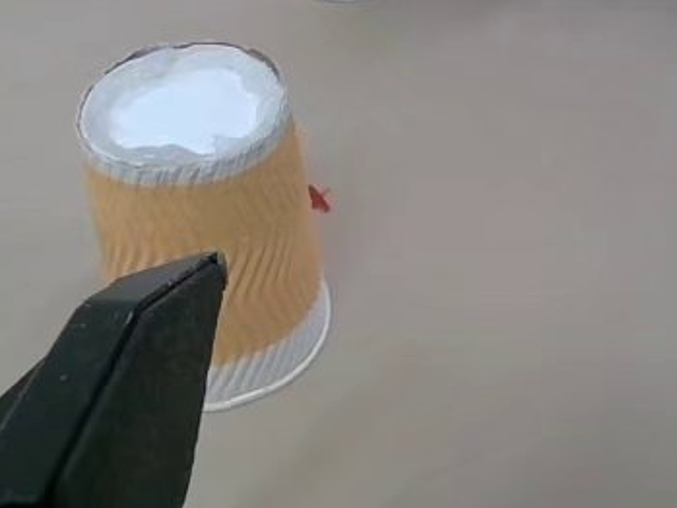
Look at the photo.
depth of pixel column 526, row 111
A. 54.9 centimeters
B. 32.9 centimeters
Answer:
B. 32.9 centimeters
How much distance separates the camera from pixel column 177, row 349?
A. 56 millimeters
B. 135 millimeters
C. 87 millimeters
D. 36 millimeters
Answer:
C. 87 millimeters
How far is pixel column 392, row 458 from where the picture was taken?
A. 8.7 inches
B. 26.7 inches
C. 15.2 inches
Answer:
A. 8.7 inches
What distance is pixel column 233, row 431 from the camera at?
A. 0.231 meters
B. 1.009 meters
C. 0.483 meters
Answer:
A. 0.231 meters
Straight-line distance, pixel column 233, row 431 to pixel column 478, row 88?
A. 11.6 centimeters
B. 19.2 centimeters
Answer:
B. 19.2 centimeters
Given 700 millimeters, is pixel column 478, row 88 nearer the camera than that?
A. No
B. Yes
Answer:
B. Yes
